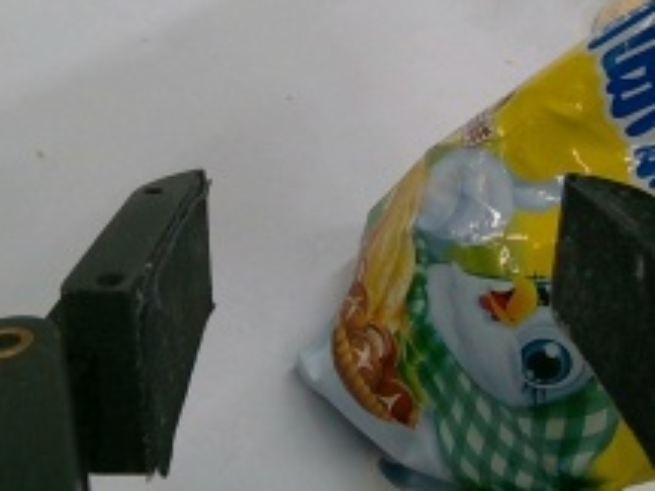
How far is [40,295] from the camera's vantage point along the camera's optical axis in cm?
19.1

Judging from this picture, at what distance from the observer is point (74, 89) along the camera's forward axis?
224mm

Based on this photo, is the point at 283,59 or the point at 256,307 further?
the point at 283,59

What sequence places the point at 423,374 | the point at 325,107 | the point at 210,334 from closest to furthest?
the point at 423,374, the point at 210,334, the point at 325,107

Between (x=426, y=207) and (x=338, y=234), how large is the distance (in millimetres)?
76

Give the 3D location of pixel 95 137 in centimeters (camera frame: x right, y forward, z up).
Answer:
(-7.8, 21.9, 3.7)

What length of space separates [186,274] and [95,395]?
2.2 centimetres

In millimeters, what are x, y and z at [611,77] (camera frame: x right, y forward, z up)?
(60, 138, 36)

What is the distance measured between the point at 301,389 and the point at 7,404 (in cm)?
15.0

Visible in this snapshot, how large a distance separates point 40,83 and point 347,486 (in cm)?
16.6

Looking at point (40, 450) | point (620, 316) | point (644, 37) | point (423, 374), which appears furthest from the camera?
point (423, 374)

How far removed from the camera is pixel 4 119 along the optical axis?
0.21 meters

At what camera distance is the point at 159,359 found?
8.0 cm

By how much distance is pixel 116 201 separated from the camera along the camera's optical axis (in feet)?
0.69

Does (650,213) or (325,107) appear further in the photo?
(325,107)

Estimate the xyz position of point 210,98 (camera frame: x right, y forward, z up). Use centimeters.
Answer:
(-4.4, 24.2, 5.5)

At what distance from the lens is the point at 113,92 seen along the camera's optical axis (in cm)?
22.9

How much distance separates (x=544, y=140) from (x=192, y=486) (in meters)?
0.13

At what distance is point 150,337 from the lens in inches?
3.03

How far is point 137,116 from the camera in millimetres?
228

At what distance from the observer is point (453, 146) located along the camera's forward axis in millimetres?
165

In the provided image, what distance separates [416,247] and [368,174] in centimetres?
9.4

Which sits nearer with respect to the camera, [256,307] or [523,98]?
[523,98]
